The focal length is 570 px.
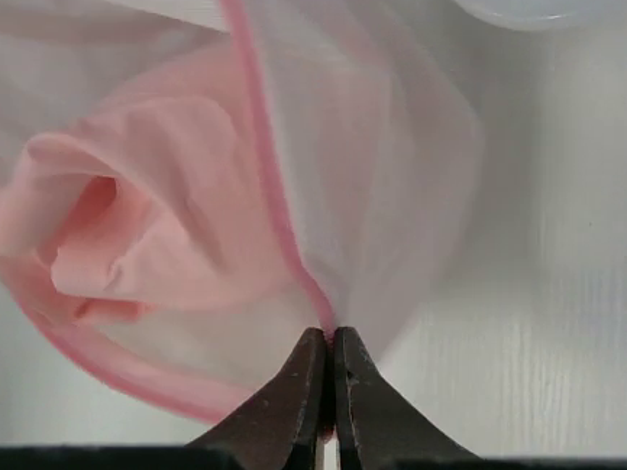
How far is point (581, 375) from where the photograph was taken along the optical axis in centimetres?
22.6

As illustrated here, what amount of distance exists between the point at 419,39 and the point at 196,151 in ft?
0.460

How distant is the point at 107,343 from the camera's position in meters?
0.186

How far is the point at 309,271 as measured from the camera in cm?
14.1

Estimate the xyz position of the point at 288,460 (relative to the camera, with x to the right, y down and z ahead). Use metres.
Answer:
(-0.003, 0.027, 0.067)

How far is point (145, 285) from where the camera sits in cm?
17.2

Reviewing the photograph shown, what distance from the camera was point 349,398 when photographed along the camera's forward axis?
0.308 ft

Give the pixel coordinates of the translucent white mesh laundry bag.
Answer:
(383, 126)

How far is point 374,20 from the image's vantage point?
0.862ft

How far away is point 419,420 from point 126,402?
0.333 m

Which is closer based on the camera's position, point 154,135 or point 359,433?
point 359,433

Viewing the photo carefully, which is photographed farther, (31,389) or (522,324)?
(31,389)

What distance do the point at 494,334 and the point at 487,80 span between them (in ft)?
0.367

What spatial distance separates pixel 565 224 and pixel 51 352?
0.361 meters

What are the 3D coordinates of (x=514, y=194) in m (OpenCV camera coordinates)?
(0.087, -0.017, 0.240)

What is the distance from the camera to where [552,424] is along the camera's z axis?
0.233 metres

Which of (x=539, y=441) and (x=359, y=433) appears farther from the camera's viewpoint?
(x=539, y=441)

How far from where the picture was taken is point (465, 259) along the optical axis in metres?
0.252
